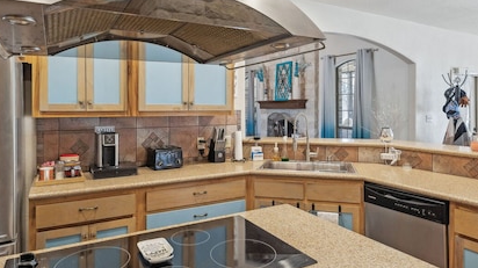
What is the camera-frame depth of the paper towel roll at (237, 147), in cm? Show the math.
Edge pixels: (237, 130), (238, 161)
Actual size parallel to the image plane ≈ 29.2 cm
Size in the image = sqrt((238 - 237)^2 + (161 - 130)^2) = 31 px
Focal length ≈ 350 px
Distance from the camera = focal length * actual size / size in the image = 350 * 29.2 / 31 = 329.7 cm
